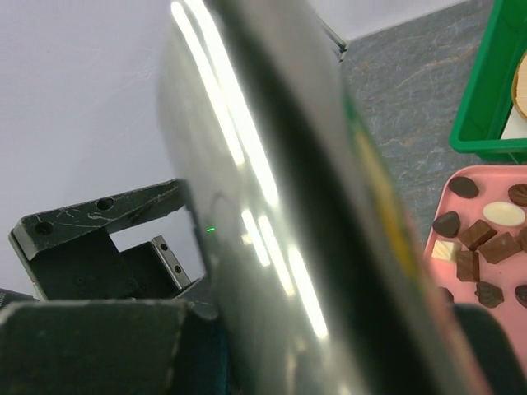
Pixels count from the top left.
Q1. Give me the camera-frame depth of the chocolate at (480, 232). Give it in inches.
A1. 15 inches

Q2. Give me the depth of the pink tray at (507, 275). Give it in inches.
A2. 14 inches

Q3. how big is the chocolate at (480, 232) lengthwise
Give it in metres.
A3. 0.03 metres

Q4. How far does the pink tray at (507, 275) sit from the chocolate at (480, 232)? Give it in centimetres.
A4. 5 centimetres

